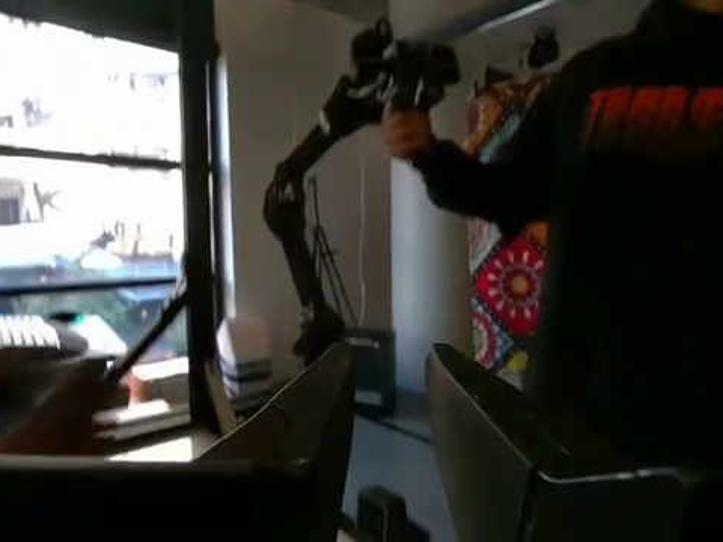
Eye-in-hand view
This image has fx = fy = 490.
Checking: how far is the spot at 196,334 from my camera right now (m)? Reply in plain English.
0.78 m from the camera.
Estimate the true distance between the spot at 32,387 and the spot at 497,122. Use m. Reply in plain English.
About 2.15 m.
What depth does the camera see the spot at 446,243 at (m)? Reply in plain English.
Roughly 3.35 m.
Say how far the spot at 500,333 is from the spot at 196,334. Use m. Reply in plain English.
Roughly 2.07 m in a straight line.
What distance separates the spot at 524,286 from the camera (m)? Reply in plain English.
It's roughly 2.50 m from the lens.
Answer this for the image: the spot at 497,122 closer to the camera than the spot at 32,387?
No
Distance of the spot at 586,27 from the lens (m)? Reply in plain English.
Around 2.80 m.
